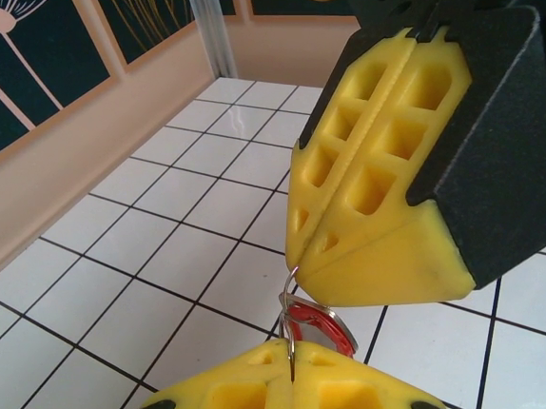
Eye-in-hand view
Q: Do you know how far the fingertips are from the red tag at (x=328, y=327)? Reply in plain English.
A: Distance from the fingertips to the red tag at (x=328, y=327): 1.5 centimetres.
